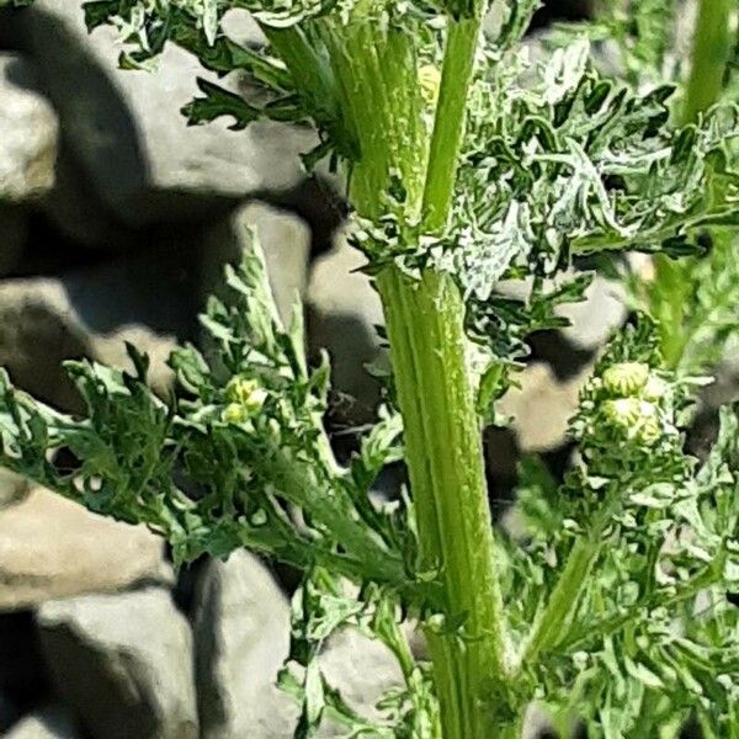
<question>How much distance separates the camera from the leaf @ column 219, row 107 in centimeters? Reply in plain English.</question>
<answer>Somewhere near 28.7 cm.</answer>
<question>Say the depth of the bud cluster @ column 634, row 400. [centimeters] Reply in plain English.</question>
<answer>The camera is 29.1 cm from the bud cluster @ column 634, row 400.</answer>
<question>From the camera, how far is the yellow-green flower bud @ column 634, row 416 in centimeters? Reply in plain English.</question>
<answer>Its depth is about 29.0 cm.</answer>
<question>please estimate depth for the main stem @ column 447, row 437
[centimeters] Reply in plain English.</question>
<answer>About 29.2 cm from the camera.</answer>
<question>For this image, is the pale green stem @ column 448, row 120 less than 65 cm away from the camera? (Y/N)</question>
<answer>Y.</answer>
